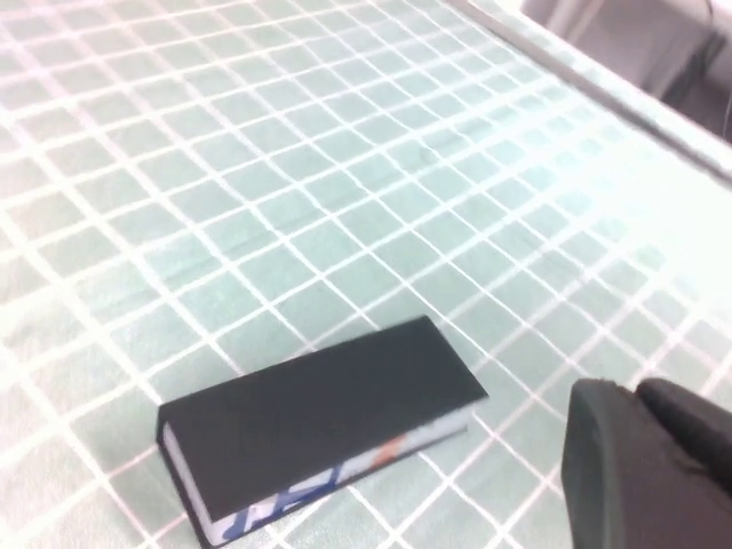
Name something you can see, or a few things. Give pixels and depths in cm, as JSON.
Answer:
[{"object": "case", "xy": [321, 415], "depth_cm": 35.6}]

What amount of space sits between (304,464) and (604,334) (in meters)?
0.273

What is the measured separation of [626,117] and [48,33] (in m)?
0.573

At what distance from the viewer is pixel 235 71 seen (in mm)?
609

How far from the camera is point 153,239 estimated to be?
0.457 metres

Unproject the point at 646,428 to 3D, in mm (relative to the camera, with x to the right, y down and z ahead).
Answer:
(37, 18, 90)

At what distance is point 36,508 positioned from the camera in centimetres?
33.0

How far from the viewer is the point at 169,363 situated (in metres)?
0.399

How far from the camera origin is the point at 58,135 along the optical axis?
0.498m

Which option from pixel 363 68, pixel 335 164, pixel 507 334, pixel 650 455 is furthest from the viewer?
pixel 363 68

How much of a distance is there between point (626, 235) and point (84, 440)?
0.460 metres

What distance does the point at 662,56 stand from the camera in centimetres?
108.5

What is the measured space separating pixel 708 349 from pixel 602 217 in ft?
0.474

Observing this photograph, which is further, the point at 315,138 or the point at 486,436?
the point at 315,138

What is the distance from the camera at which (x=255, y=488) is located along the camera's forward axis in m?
0.321

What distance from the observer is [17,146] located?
48.2 cm

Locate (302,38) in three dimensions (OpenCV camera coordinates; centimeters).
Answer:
(-5.8, -24.5, 67.8)

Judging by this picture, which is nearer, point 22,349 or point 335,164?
point 22,349
